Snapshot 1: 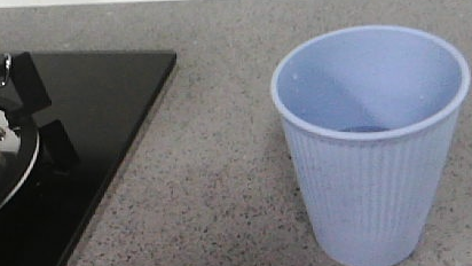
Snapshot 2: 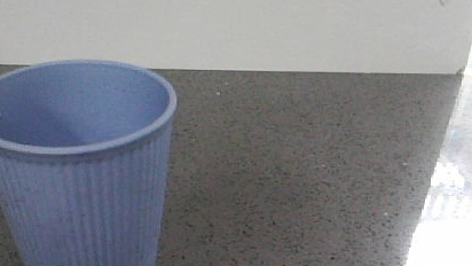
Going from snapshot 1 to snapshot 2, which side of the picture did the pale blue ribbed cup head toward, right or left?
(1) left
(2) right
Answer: 1
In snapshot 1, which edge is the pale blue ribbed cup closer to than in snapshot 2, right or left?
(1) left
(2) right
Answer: 2
